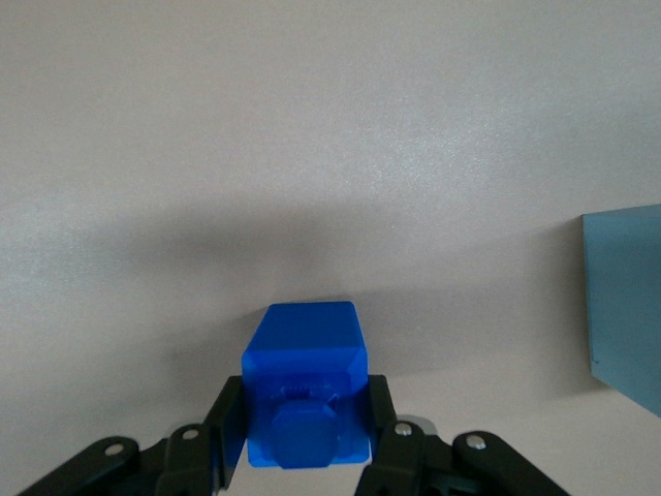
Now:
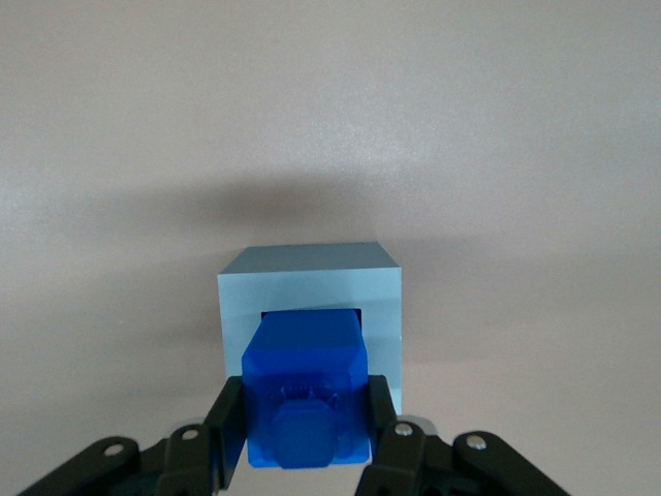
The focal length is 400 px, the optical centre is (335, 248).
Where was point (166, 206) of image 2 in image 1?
[479, 174]
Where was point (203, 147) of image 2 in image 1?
[525, 95]
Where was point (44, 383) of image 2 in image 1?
hidden
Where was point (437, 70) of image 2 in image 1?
out of view
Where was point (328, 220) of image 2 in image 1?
out of view
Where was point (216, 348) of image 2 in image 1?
[538, 354]
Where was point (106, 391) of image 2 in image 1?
hidden
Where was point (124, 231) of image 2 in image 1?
[425, 213]
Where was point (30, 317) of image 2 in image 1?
hidden
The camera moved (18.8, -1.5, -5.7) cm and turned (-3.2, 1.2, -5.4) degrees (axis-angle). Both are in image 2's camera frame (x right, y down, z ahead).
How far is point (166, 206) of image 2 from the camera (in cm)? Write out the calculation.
Match in image 1: (479, 174)
Lens distortion: small
Corrected for the turn = (479, 174) rotated by (3.2, -1.2, 5.4) degrees = (479, 165)
Parallax in x = 479 − 166 = 313 px
Pixels from centre = 479 − 335 = 144 px
Depth = (focal length × move right − pixels from centre × move ahead) / parallax = (400 × 18.8 − 144 × (-5.7)) / 313 = (7520 − (-820.8)) / 313 = 8340.8 / 313 = 26.6 cm
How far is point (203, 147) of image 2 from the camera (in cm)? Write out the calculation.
Match in image 1: (525, 95)
Lens distortion: small
Corrected for the turn = (525, 95) rotated by (3.2, -1.2, 5.4) degrees = (534, 89)
Parallax in x = 534 − 203 = 331 px
Pixels from centre = 534 − 335 = 199 px
Depth = (focal length × move right − pixels from centre × move ahead) / parallax = (400 × 18.8 − 199 × (-5.7)) / 331 = (7520 − (-1134.3)) / 331 = 8654.3 / 331 = 26.1 cm
